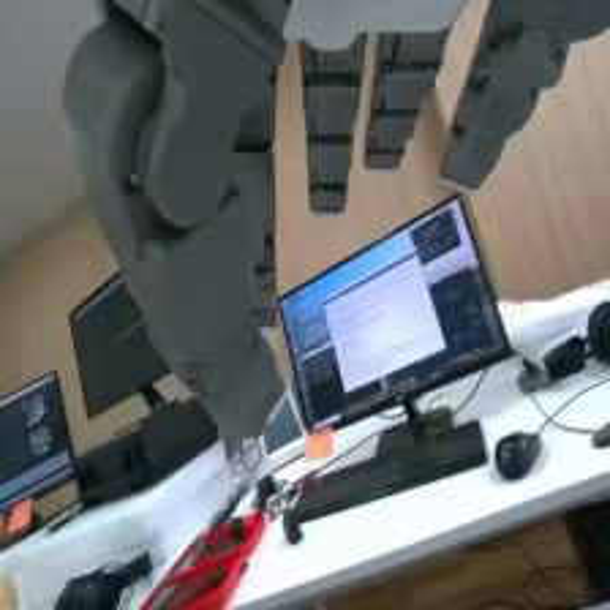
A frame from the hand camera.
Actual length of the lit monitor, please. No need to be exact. 53 centimetres
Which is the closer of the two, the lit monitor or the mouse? the mouse
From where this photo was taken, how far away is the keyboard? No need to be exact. 77 centimetres
